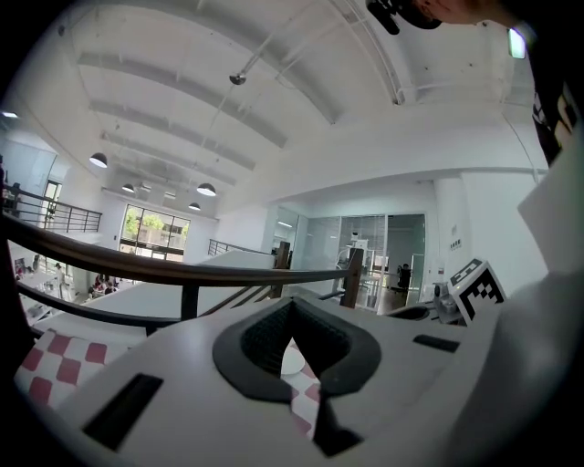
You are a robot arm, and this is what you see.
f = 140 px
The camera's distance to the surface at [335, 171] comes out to 2.03m.
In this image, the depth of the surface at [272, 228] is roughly 3.85m.
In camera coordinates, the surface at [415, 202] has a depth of 2.59m.
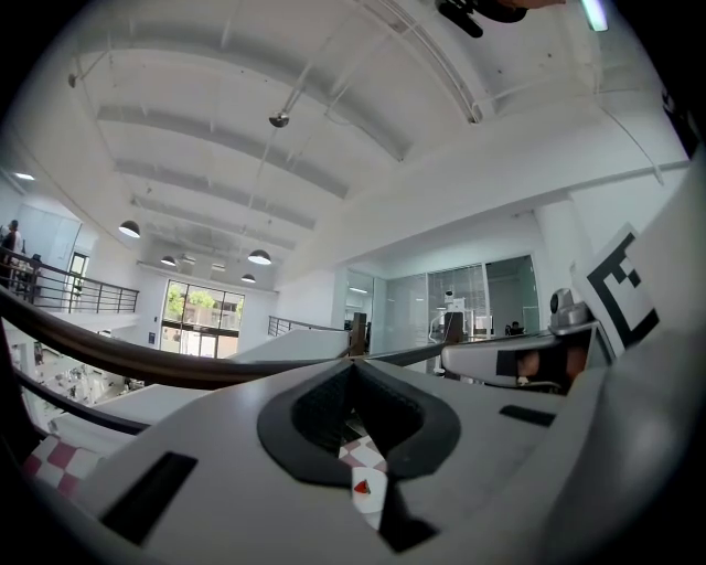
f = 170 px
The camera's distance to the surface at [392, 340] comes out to 4.23m.
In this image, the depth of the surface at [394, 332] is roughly 4.25m.
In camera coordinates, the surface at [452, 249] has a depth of 3.08m.
